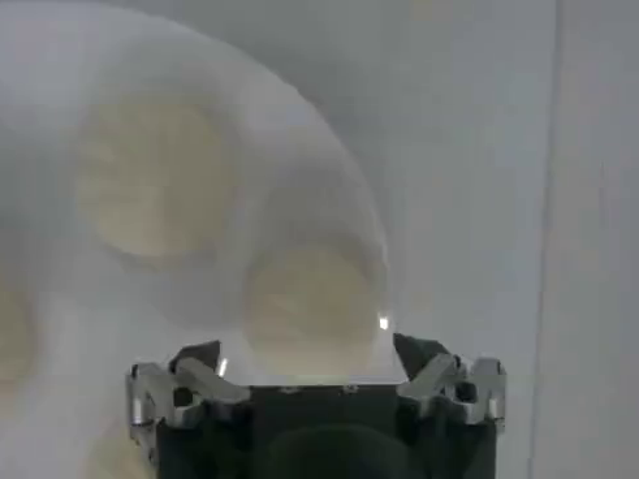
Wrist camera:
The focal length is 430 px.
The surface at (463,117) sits 13.1 in from the camera.
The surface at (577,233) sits 15.0 in from the camera.
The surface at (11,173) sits 7.7 in from the camera.
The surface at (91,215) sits 8.4 in from the camera.
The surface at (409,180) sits 12.2 in from the camera.
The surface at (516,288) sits 14.3 in from the camera.
